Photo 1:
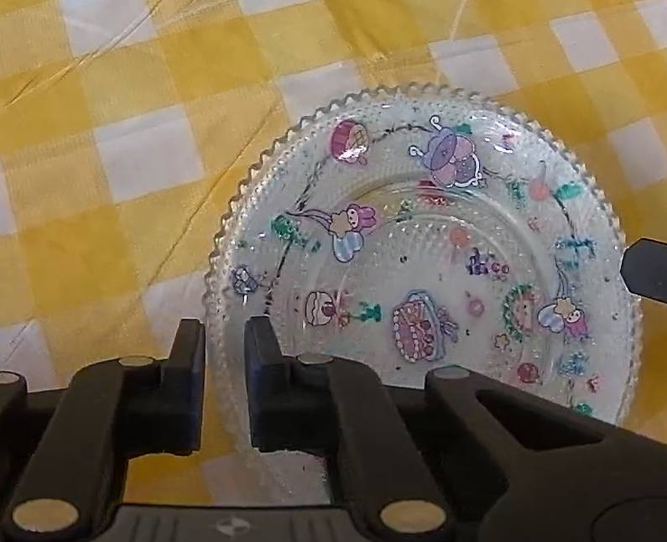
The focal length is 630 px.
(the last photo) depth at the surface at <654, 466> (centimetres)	7.2
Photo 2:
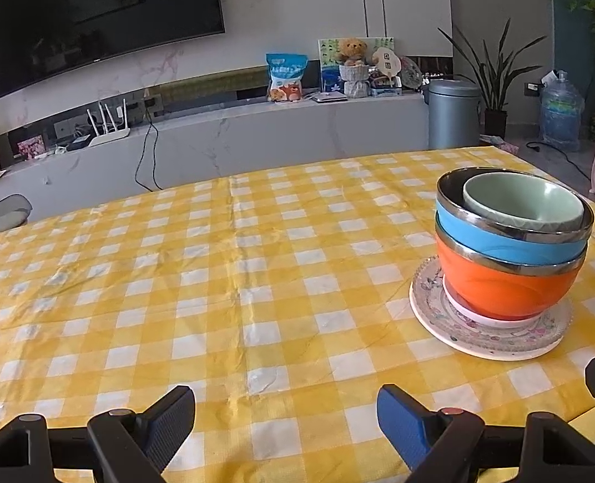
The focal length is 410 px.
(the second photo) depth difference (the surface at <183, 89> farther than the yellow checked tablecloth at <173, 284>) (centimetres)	148.8
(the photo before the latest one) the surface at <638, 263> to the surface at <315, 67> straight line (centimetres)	13.1
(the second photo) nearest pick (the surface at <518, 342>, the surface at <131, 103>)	surface at <518, 342>
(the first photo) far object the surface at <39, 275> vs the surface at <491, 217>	surface at <491, 217>
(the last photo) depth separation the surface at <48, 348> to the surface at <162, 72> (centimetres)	150.0
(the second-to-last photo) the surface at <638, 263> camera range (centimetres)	18.5
